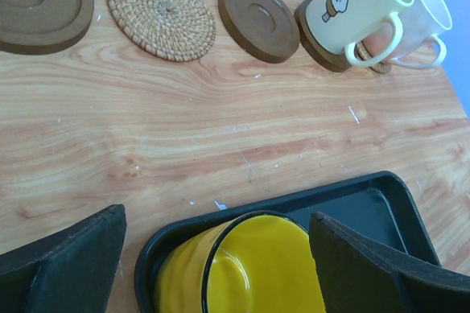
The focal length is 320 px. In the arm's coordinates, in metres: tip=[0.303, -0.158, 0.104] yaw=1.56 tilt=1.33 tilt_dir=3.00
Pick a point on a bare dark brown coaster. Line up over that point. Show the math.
Bare dark brown coaster: at (27, 17)
Where the gripper would land: (162, 243)
Error right in the image: about -0.117 m
Error up in the image: about 0.149 m
Image right, in the arm's axes = (cos(yaw), sin(yaw)) = (cos(1.56), sin(1.56)) = (0.011, 1.000)
Image up, in the arm's axes = (-sin(yaw), cos(yaw)) = (-1.000, 0.011)
Move = error right * image right + error up * image up = -0.117 * (0.011, 1.000) + 0.149 * (-1.000, 0.011) = (-0.150, -0.115) m
New position = tip + move = (0.303, -0.158) + (-0.150, -0.115) = (0.153, -0.273) m
Length of the move = sqrt((-0.150)^2 + (-0.115)^2) = 0.189 m
Lined up to begin with (within 0.02 m)? 0.189 >= 0.02, so no
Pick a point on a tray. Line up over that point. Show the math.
Tray: at (374, 203)
Where the gripper would land: (162, 243)
Error right in the image: about 0.263 m
Error up in the image: about 0.084 m
Image right, in the arm's axes = (cos(yaw), sin(yaw)) = (cos(1.56), sin(1.56)) = (0.011, 1.000)
Image up, in the arm's axes = (-sin(yaw), cos(yaw)) = (-1.000, 0.011)
Move = error right * image right + error up * image up = 0.263 * (0.011, 1.000) + 0.084 * (-1.000, 0.011) = (-0.081, 0.264) m
New position = tip + move = (0.303, -0.158) + (-0.081, 0.264) = (0.222, 0.106) m
Length of the move = sqrt((-0.081)^2 + 0.264^2) = 0.276 m
Lined up to begin with (within 0.02 m)? 0.276 >= 0.02, so no
